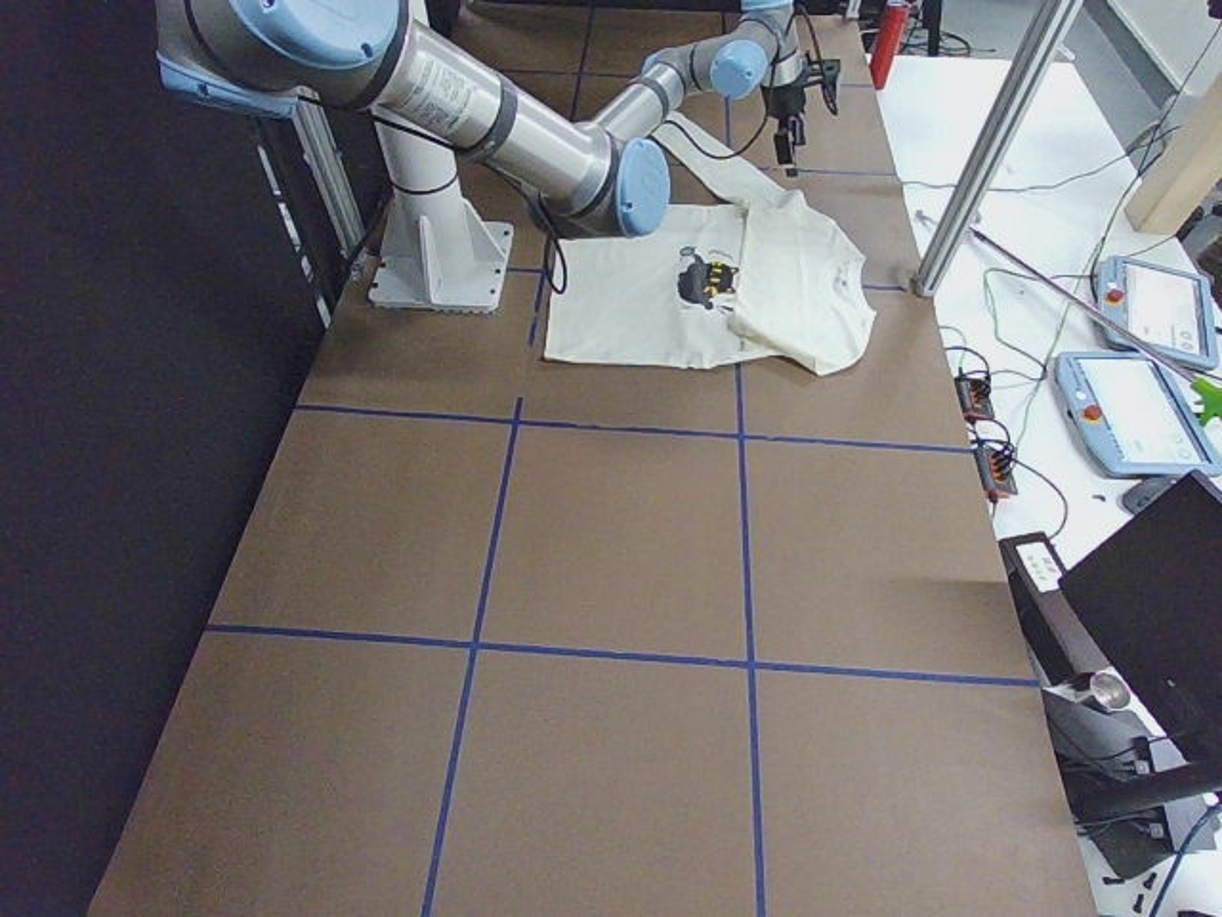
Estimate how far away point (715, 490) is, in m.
1.172
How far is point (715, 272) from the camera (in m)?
1.480
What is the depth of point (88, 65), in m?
0.787
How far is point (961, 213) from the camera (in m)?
1.266
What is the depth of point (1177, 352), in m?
1.452
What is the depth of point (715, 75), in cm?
108.5
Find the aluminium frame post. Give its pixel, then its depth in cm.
(1047, 31), 101.5 cm
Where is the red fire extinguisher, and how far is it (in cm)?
(890, 31), 196.7 cm
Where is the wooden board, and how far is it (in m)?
(1184, 172), 1.592 m
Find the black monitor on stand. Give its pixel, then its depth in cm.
(1125, 640), 92.7 cm
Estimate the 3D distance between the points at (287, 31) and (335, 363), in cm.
84.9
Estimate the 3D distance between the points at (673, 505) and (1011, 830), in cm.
61.8
